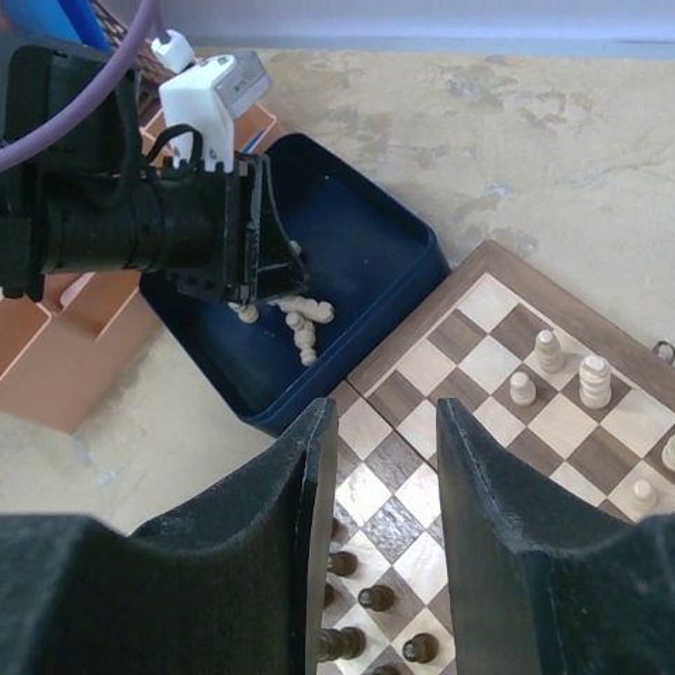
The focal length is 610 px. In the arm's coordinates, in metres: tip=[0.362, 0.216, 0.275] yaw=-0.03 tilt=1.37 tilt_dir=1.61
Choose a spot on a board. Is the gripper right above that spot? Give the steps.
Board: at (457, 348)
Where the gripper would land: (530, 554)
Error right in the image ≈ -0.031 m
Error up in the image ≈ 0.130 m
Image right, in the arm's axes = (cos(yaw), sin(yaw)) = (cos(-0.03), sin(-0.03)) = (1.000, -0.030)
Image up, in the arm's axes = (-sin(yaw), cos(yaw)) = (0.030, 1.000)
Move = error right · image right + error up · image up = -0.031 · (1.000, -0.030) + 0.130 · (0.030, 1.000) = (-0.027, 0.131) m
Goal = tip + move = (0.362, 0.216) + (-0.027, 0.131) = (0.335, 0.347) m
Length of the move = √((-0.027)² + 0.131²) = 0.134 m
Lined up (within 0.02 m)? 0.134 ≥ 0.02, so no
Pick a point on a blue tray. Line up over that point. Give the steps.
Blue tray: at (370, 246)
Where the gripper would land: (530, 554)
Error right in the image ≈ -0.101 m
Error up in the image ≈ 0.241 m
Image right, in the arm's axes = (cos(yaw), sin(yaw)) = (cos(-0.03), sin(-0.03)) = (1.000, -0.030)
Image up, in the arm's axes = (-sin(yaw), cos(yaw)) = (0.030, 1.000)
Move = error right · image right + error up · image up = -0.101 · (1.000, -0.030) + 0.241 · (0.030, 1.000) = (-0.094, 0.244) m
Goal = tip + move = (0.362, 0.216) + (-0.094, 0.244) = (0.268, 0.460) m
Length of the move = √((-0.094)² + 0.244²) = 0.261 m
Lined up before moving (within 0.02 m)? 0.261 ≥ 0.02, so no
